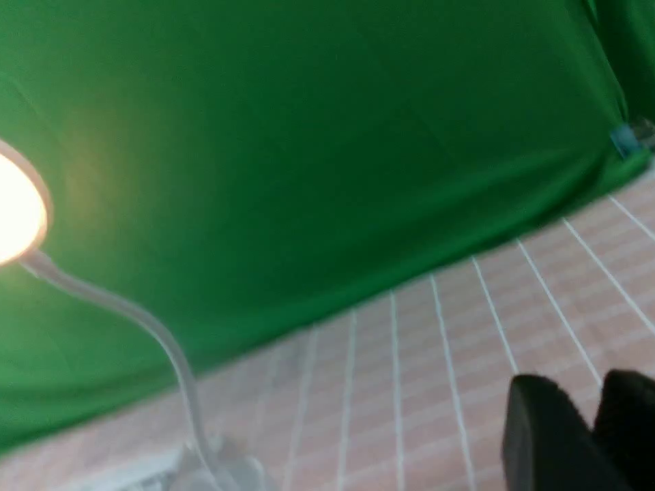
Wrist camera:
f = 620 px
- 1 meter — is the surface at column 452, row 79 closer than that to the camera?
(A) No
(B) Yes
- (B) Yes
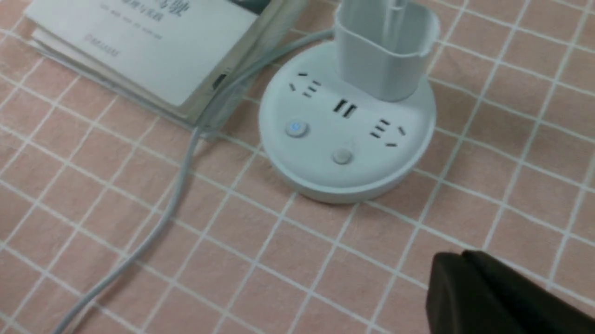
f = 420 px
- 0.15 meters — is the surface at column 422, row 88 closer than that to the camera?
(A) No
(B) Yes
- (A) No
